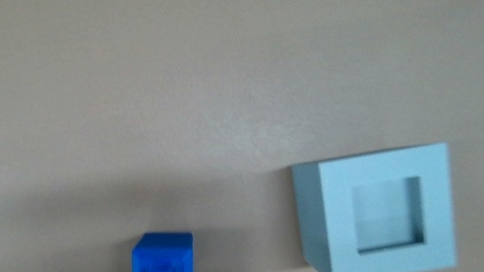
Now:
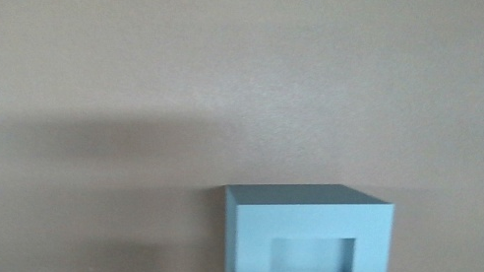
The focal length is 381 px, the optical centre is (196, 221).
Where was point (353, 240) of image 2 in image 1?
[418, 179]
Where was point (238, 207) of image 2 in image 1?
[318, 166]
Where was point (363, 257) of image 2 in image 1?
[429, 191]
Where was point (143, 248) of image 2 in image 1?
[228, 231]
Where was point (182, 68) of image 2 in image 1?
[240, 74]
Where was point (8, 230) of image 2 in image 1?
[111, 233]
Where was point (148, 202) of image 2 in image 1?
[227, 190]
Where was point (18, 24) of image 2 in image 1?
[104, 62]
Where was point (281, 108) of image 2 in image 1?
[327, 93]
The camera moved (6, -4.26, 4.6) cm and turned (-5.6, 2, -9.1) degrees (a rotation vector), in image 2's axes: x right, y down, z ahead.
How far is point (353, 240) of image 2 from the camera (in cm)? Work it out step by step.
In image 1: (418, 179)
Lens distortion: small
Without the rotation = (418, 179) rotated by (5.6, -2, 9.1) degrees = (410, 177)
Shift in y = 177 - 240 = -63 px
Pixels from centre = 177 - 221 = -44 px
Depth = (focal length * move down - pixels from centre * move ahead) / shift = (381 * (-4.26) - (-44) * 4.6) / (-63) = (-1623.06 - (-202.4)) / (-63) = -1420.66 / (-63) = 22.6 cm
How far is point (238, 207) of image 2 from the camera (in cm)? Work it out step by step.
In image 1: (318, 166)
Lens distortion: small
Without the rotation = (318, 166) rotated by (5.6, -2, 9.1) degrees = (316, 148)
Shift in x = 316 - 238 = 78 px
Pixels from centre = 316 - 196 = 120 px
Depth = (focal length * move right - pixels from centre * move ahead) / shift = (381 * 6 - 120 * 4.6) / 78 = (2286 - 552) / 78 = 1734 / 78 = 22.2 cm
